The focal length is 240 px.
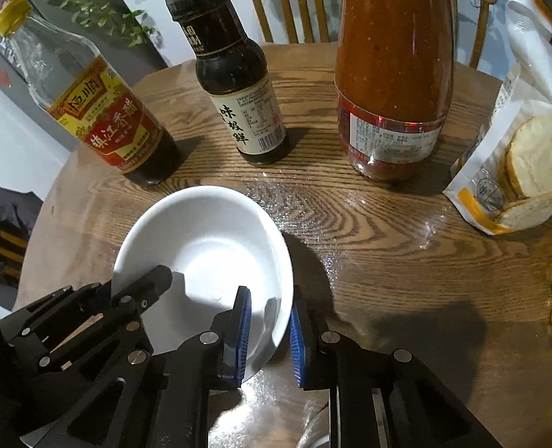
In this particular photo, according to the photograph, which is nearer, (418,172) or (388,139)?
(388,139)

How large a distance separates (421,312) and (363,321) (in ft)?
0.13

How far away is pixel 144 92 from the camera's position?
0.33 metres

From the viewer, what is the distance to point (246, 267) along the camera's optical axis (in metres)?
0.15

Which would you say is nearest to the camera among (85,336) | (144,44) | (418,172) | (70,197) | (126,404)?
(126,404)

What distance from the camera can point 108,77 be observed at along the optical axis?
119mm

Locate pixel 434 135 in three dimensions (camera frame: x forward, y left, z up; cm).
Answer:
(10.8, -9.2, 5.1)

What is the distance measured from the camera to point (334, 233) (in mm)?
160

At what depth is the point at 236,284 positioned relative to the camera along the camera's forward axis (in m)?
0.15

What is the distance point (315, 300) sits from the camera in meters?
0.14

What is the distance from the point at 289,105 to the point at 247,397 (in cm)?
25.4

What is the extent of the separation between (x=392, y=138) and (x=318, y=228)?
7.9 centimetres

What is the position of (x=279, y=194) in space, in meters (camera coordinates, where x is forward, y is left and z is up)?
(0.180, -0.003, 0.022)

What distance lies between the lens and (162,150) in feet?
0.64

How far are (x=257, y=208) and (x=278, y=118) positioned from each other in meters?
0.08

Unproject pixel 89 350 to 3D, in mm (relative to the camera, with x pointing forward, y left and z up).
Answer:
(68, 80, -54)

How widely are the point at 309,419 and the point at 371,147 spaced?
174 mm

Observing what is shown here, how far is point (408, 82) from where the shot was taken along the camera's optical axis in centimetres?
8.3

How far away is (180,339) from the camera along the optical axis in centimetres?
13.4

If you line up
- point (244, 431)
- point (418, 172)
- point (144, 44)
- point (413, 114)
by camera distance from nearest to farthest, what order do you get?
point (413, 114)
point (244, 431)
point (418, 172)
point (144, 44)

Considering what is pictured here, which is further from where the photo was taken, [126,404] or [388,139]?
[388,139]

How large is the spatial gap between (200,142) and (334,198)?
0.15 m

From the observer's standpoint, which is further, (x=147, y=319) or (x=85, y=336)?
(x=147, y=319)
